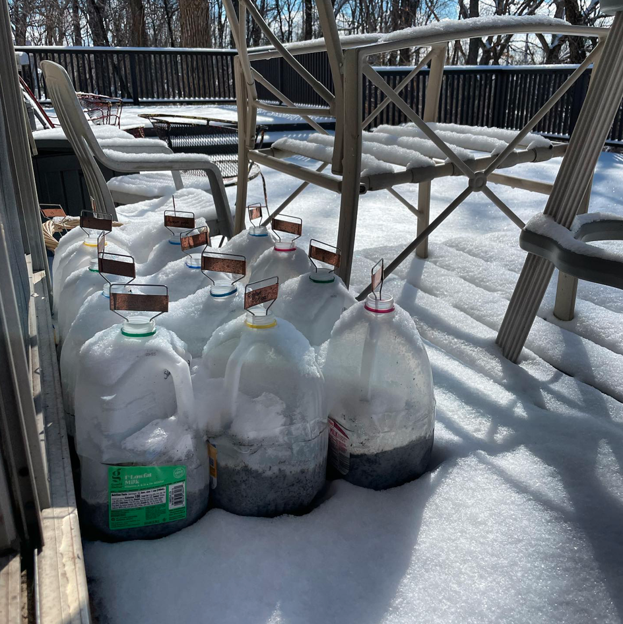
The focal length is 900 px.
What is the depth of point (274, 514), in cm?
110.7
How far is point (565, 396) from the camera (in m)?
1.385
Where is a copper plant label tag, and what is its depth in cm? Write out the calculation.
Pixel: (139, 302)
Edge pixels: (110, 300), (168, 304)
Apparent size = √((168 - 110)² + (304 - 300)²) = 58 px
Physical size ≈ 6.8 cm
Depth = focal length × physical size / apparent size = 900 × 6.8 / 58 = 105.5 cm
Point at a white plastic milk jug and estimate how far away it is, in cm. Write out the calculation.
Pixel: (139, 425)
Edge pixels: (133, 284), (145, 536)
Apparent size = √((145 - 133)² + (536 - 284)²) = 252 px
Physical size ≈ 28.9 cm
Depth = focal length × physical size / apparent size = 900 × 28.9 / 252 = 103.2 cm
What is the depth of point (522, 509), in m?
1.128
